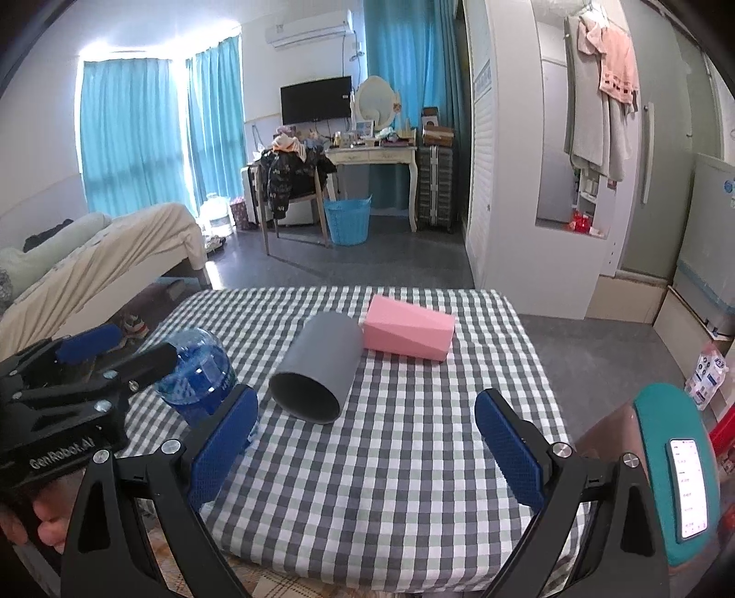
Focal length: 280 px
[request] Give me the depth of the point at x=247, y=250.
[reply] 2.15 meters
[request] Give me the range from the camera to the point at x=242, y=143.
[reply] 2.63 meters
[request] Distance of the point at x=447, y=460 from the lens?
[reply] 0.22 meters
